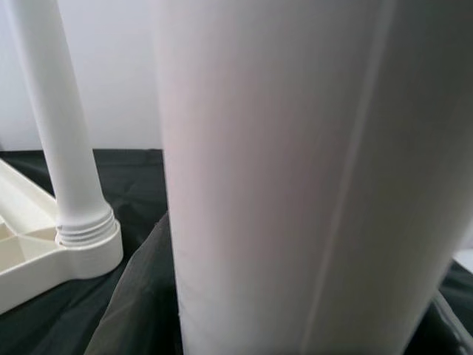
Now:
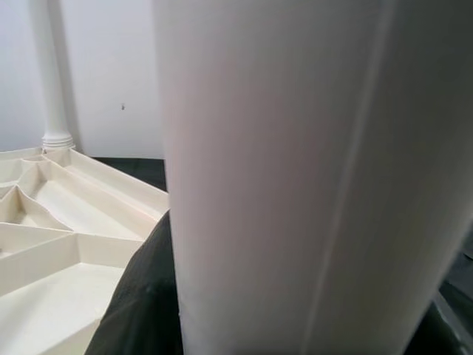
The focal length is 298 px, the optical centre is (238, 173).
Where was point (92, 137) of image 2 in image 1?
[18, 134]
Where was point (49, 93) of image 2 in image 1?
out of view
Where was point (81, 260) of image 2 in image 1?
out of view
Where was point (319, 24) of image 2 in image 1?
out of view
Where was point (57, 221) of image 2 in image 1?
out of view
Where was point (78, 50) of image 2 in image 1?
out of view
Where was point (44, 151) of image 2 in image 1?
out of view
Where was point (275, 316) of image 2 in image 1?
out of view
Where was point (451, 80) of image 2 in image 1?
out of view
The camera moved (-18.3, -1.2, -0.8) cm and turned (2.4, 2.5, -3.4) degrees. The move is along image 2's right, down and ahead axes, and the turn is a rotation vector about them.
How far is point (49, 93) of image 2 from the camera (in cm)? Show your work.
Same point in image 1: out of view, so can't triangulate
Estimated depth ~ 55.5 cm
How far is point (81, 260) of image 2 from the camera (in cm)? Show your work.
Same point in image 1: out of view, so can't triangulate
Estimated depth ~ 29.3 cm
